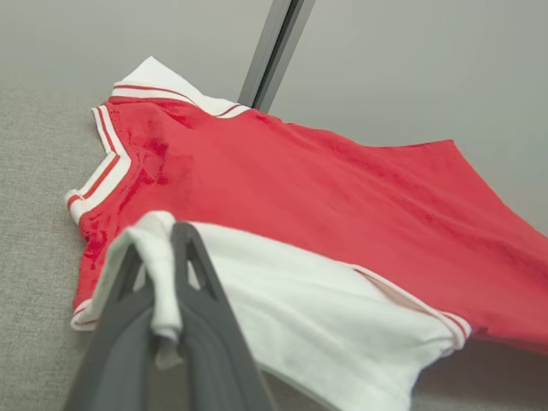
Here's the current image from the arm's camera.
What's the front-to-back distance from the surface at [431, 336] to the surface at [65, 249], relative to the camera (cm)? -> Around 5 centimetres
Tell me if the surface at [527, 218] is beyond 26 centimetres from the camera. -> Yes
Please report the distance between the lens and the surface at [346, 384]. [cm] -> Around 14 centimetres
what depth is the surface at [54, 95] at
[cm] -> Around 36 centimetres
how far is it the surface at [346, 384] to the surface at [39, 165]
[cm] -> Around 23 centimetres
